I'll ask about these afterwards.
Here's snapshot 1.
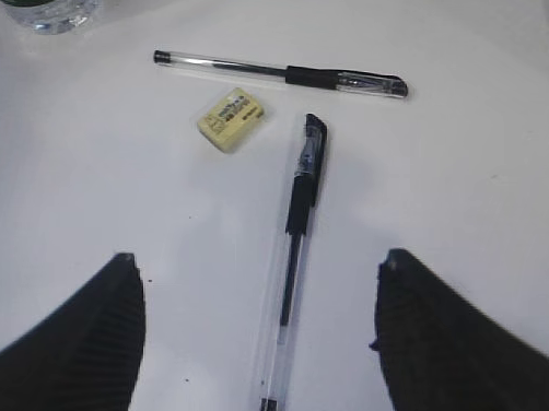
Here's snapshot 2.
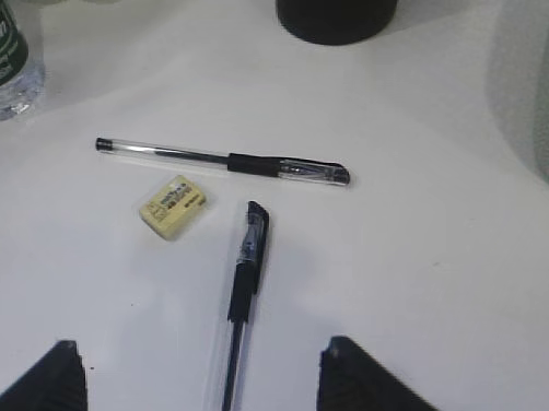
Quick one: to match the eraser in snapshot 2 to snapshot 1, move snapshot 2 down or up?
up
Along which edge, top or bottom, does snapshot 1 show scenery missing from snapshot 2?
bottom
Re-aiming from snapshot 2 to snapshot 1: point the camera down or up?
down
